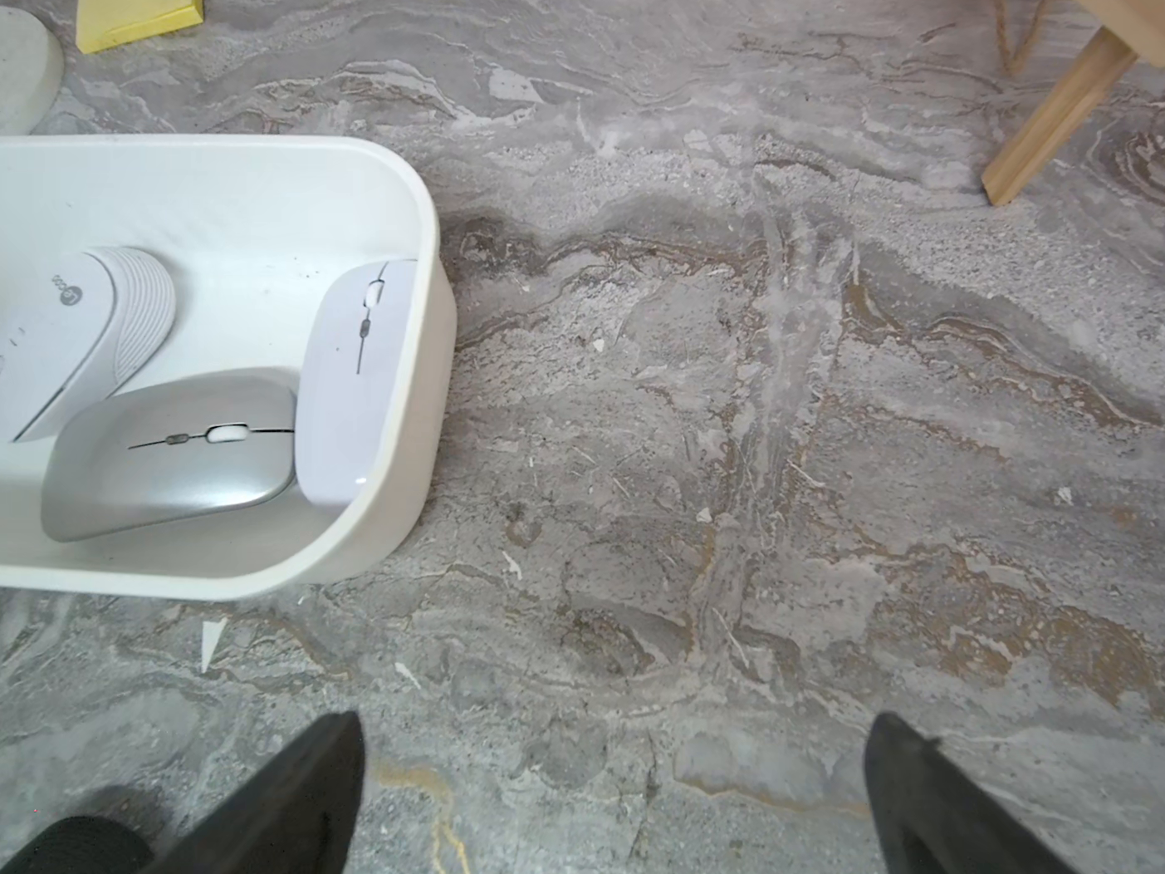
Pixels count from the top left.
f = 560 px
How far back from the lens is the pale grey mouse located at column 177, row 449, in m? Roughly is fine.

~0.24 meters

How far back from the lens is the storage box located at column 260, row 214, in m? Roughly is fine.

~0.26 meters

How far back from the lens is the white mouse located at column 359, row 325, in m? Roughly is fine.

~0.24 meters

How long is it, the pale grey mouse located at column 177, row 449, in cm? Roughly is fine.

~11 centimeters

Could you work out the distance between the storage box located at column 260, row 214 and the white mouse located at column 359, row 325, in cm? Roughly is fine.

~8 centimeters

